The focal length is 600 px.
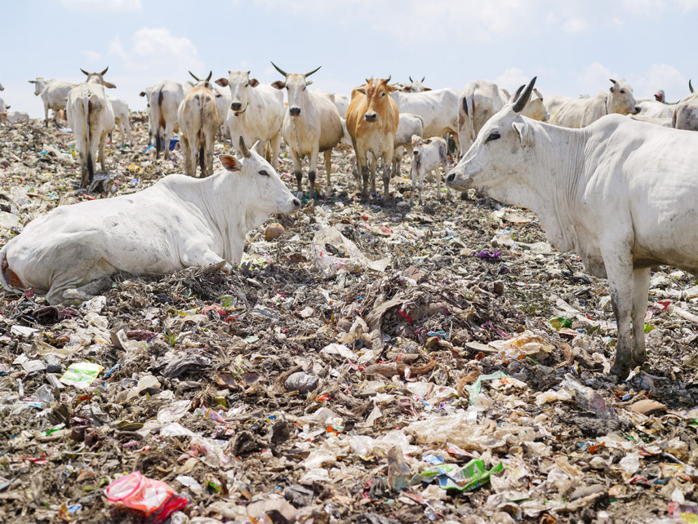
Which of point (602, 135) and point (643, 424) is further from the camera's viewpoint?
point (602, 135)

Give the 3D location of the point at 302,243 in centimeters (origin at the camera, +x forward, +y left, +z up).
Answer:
(827, 64, 25)

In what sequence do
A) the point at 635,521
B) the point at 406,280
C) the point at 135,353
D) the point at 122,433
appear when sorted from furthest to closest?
1. the point at 406,280
2. the point at 135,353
3. the point at 122,433
4. the point at 635,521

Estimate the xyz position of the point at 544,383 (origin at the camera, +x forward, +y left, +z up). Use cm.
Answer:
(434, -141, -88)

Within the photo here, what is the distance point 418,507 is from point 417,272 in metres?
3.43

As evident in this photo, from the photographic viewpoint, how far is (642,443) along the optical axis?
3549 mm

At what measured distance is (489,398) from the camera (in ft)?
13.4

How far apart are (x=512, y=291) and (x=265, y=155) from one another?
8656 mm

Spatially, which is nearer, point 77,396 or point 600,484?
point 600,484

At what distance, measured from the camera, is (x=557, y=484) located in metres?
3.11

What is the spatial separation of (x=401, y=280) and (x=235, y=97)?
298 inches

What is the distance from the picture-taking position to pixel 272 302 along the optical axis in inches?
232

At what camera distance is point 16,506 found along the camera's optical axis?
2777 millimetres

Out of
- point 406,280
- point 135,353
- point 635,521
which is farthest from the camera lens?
point 406,280

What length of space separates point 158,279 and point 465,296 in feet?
9.93

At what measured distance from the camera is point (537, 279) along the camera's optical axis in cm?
708

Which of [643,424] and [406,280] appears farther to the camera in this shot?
[406,280]

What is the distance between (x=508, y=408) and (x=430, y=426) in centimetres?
68

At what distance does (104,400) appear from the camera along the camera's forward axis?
380cm

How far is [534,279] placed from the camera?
704 cm

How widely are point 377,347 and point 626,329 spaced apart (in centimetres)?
190

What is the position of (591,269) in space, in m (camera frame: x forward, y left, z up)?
(4.75, -1.92, -0.06)

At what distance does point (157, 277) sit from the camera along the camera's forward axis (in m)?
6.05
